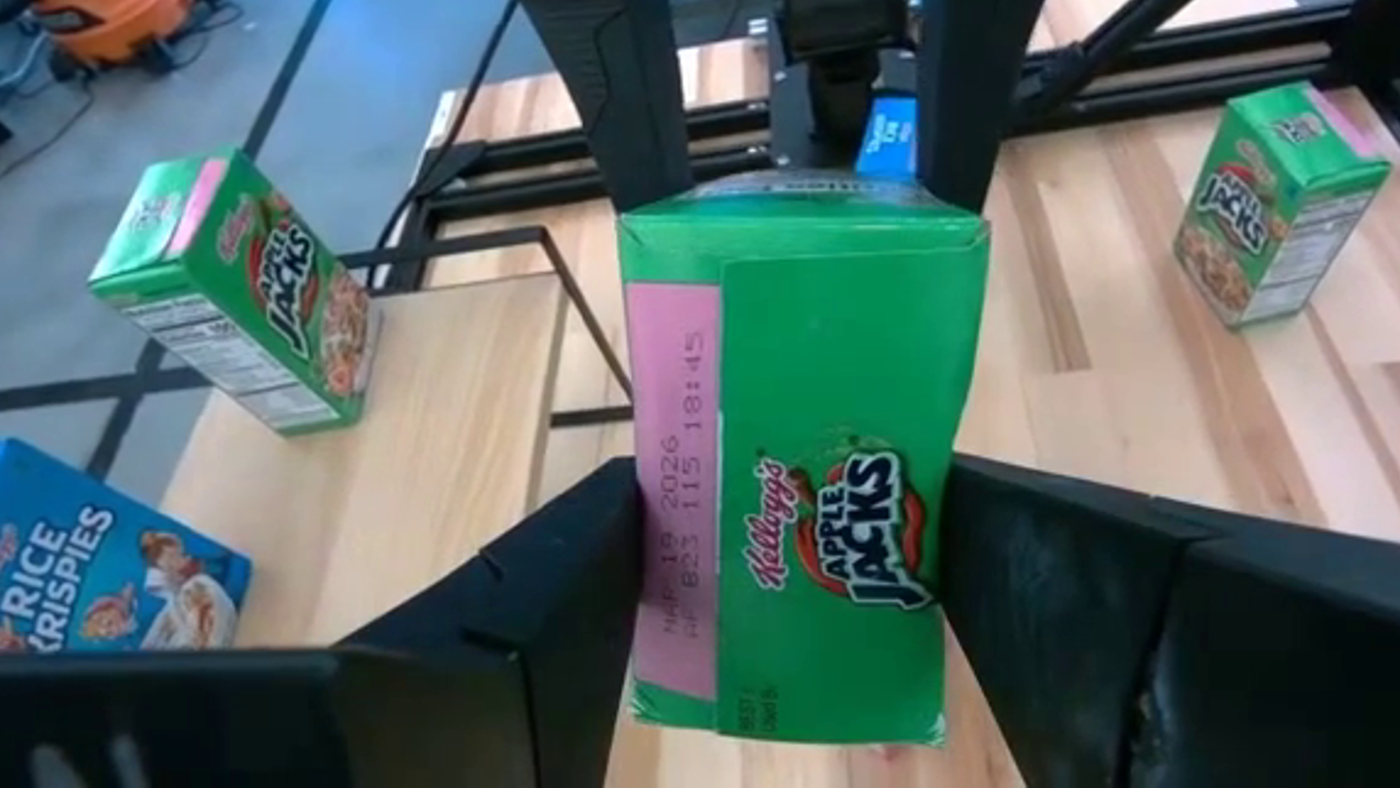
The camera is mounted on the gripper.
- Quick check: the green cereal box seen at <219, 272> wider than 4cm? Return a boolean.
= True
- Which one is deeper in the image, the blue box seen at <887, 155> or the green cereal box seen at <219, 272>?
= blue box
